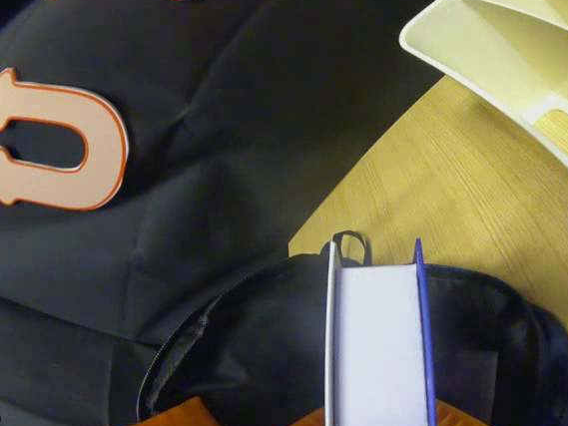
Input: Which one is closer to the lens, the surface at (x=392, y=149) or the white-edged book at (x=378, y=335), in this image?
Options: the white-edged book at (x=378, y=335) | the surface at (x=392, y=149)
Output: the white-edged book at (x=378, y=335)
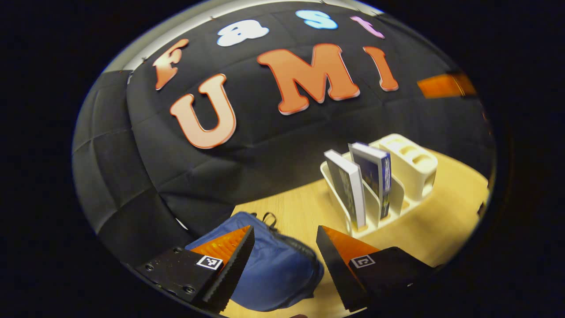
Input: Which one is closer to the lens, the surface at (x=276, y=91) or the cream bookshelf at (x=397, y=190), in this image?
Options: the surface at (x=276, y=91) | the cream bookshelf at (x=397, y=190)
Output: the cream bookshelf at (x=397, y=190)
